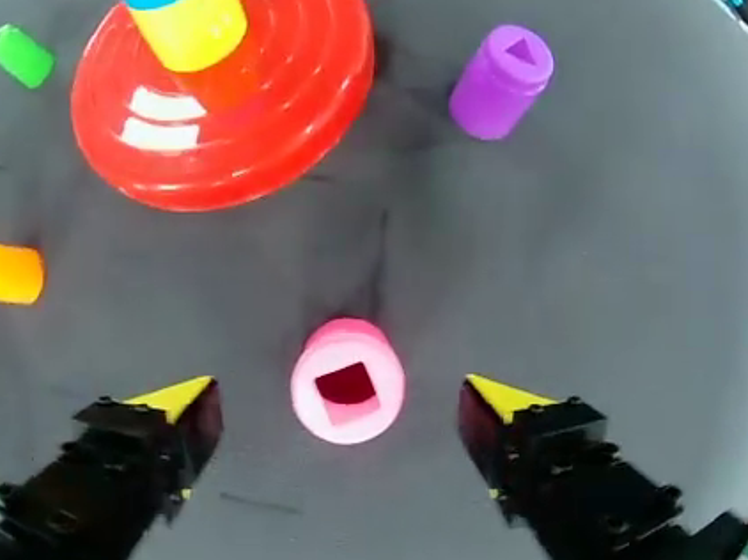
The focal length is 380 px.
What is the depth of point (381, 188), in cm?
16.9
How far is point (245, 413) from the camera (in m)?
0.157
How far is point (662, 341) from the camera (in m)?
0.162
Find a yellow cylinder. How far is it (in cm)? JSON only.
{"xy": [190, 32], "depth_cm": 12.6}
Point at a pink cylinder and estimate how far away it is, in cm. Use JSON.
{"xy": [348, 378], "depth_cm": 10.7}
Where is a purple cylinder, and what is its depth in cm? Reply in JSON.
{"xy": [509, 68], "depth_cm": 12.2}
